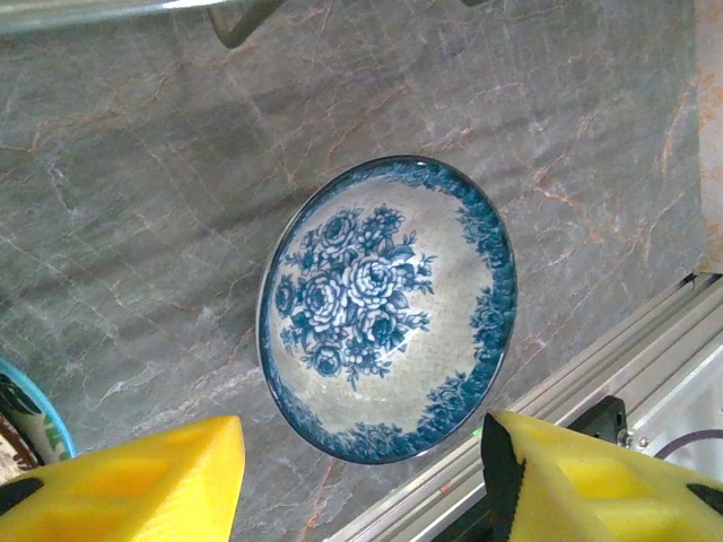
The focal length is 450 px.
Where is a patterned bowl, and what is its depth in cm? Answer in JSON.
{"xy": [385, 315], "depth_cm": 21.5}
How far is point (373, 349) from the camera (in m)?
0.211
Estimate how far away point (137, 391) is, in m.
0.174
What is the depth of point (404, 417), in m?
0.190
